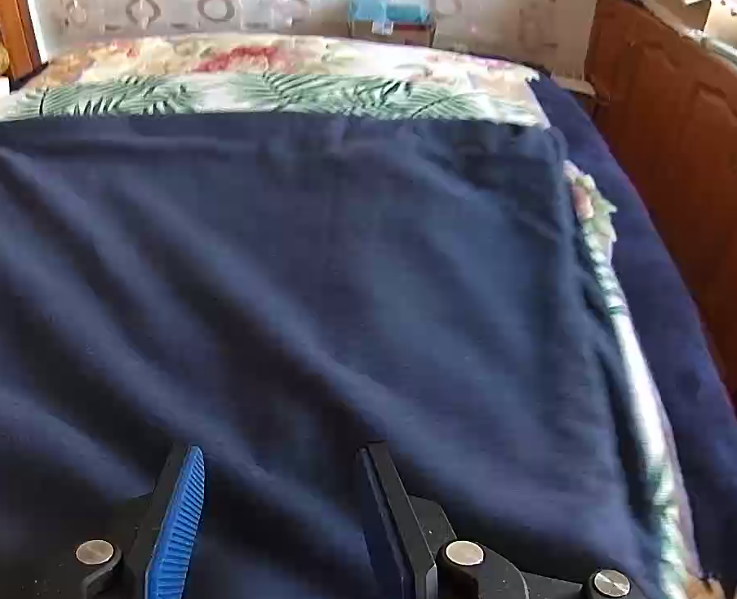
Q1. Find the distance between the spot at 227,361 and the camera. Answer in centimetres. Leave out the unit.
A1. 18.0

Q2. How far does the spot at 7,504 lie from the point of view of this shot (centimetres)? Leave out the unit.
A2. 12.7

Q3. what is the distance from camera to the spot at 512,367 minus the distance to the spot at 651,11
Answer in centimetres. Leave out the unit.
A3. -113.7

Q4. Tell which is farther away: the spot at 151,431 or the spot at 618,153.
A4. spot at 618,153

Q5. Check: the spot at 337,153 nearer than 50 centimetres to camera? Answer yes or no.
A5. yes

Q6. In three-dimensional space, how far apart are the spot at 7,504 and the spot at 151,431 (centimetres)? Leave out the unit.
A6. 5.7

